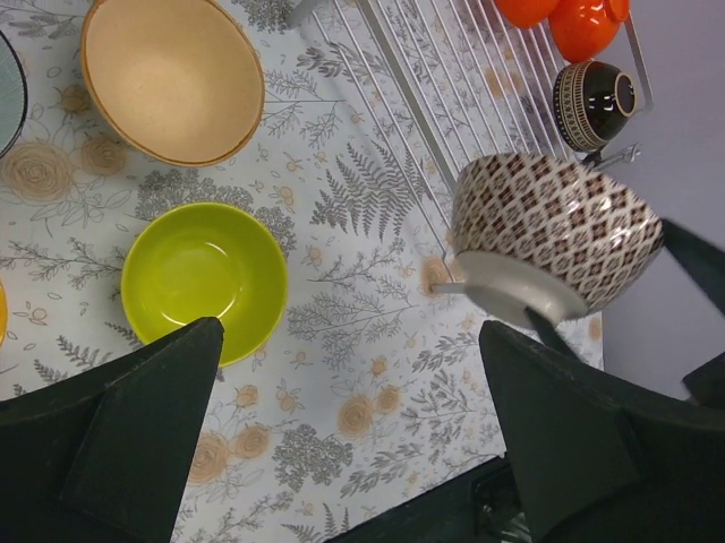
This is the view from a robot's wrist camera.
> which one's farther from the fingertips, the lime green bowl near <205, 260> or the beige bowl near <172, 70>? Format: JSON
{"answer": "beige bowl"}
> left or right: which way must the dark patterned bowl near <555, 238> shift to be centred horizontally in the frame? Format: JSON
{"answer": "left"}
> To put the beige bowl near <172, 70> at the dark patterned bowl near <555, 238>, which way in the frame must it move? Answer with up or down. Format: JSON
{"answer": "down"}
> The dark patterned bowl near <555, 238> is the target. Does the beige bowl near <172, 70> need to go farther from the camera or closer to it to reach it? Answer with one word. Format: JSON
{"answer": "closer"}
